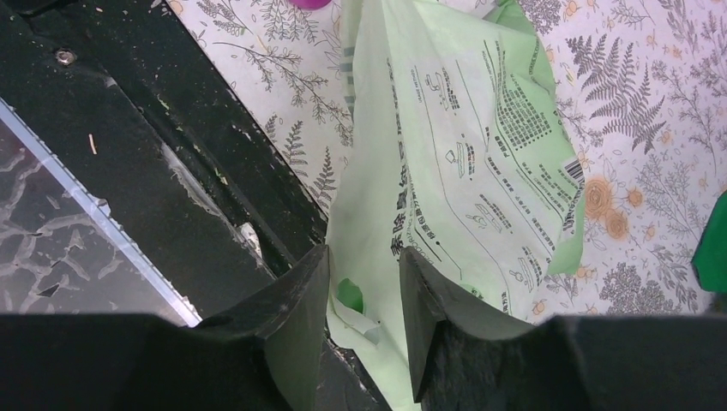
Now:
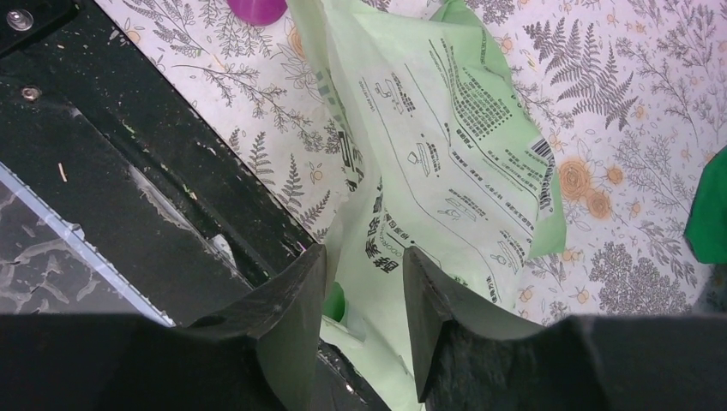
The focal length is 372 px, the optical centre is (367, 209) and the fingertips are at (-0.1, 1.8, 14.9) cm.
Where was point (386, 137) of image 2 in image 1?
[428, 131]
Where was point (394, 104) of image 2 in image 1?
[441, 99]
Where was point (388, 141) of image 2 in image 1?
[430, 135]
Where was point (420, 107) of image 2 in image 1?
[464, 107]
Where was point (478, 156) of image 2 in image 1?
[512, 166]
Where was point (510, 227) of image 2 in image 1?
[532, 244]
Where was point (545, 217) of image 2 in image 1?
[566, 239]
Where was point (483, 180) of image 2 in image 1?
[513, 191]
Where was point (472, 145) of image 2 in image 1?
[508, 155]
